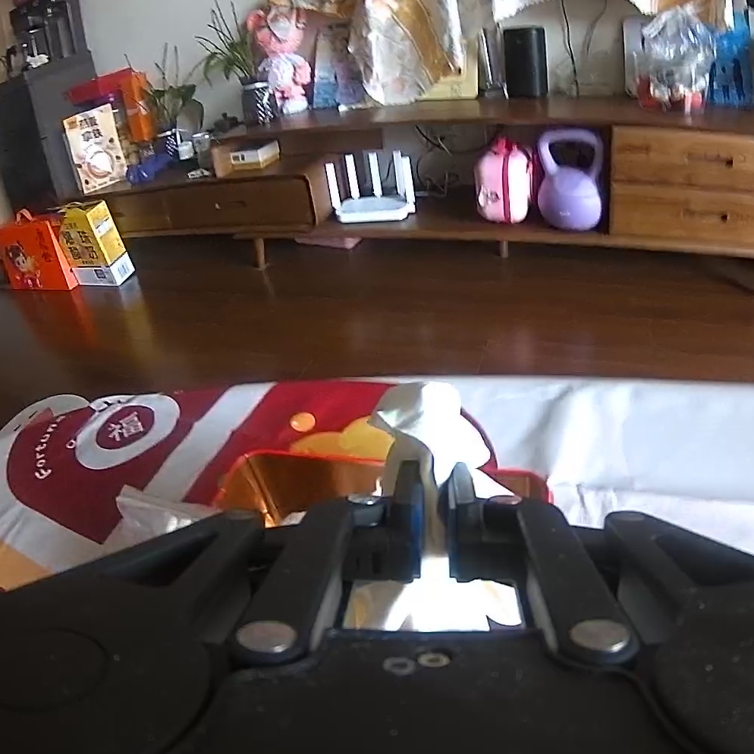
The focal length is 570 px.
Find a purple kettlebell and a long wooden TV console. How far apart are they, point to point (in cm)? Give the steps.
Purple kettlebell: pixel (567, 199), depth ≈ 137.5 cm
Long wooden TV console: pixel (714, 182), depth ≈ 121.9 cm
Offset across the image ≈ 34.6 cm
Depth offset = 137.5 − 121.9 = 15.6 cm
Straight-line distance = √(offset across the image² + depth offset²) = √(34.6² + 15.6²) = 38.0 cm
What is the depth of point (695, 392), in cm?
40.1
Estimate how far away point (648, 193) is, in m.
1.295
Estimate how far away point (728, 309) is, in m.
1.349
